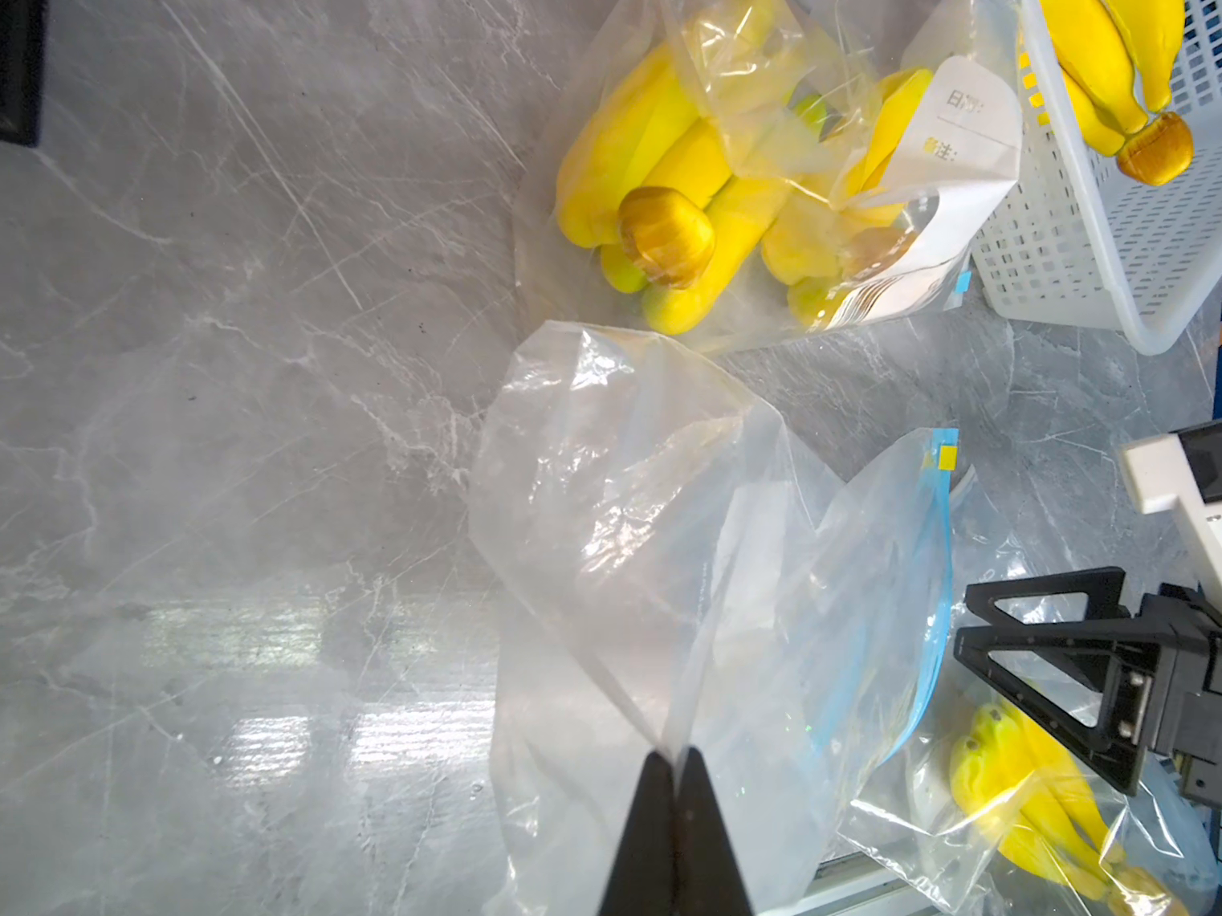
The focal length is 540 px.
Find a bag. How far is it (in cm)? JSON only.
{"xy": [728, 215], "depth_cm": 23.9}
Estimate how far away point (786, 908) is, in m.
0.359
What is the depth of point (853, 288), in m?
0.231
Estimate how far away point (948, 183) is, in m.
0.198
